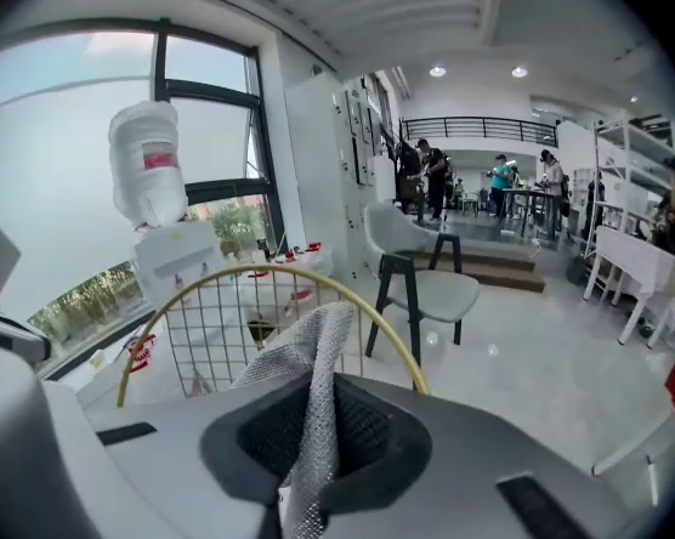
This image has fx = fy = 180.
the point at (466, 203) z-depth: 12 ft
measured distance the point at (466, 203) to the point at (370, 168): 11 ft
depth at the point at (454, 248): 3 ft
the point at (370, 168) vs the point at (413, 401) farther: the point at (370, 168)
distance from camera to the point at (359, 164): 5 ft
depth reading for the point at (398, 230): 3 ft
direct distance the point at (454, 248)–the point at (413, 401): 3 ft
